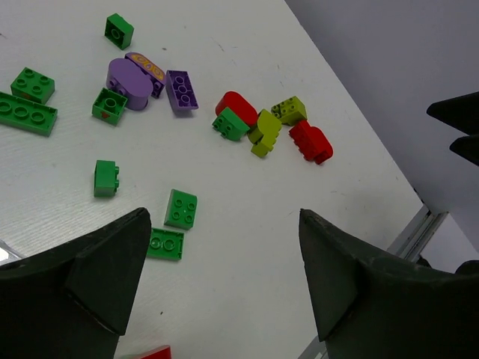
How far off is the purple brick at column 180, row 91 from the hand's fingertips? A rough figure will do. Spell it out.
twelve inches

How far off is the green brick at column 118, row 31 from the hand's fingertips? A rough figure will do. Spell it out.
fifteen inches

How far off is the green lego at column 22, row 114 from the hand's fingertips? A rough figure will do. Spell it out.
twelve inches

